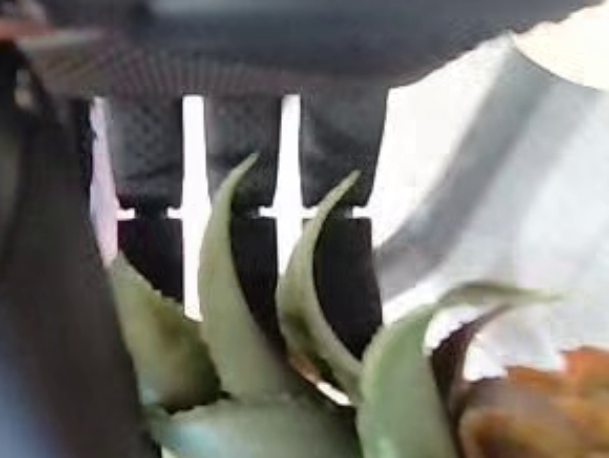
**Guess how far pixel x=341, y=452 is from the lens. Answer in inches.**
Looks like 4 inches.

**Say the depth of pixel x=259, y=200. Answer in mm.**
That's 127 millimeters.

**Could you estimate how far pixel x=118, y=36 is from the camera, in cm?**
6 centimeters.

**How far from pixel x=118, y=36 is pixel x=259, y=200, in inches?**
Estimated: 3 inches.

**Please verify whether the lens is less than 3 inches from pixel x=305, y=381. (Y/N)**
N

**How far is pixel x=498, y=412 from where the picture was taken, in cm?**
11 centimeters, roughly.

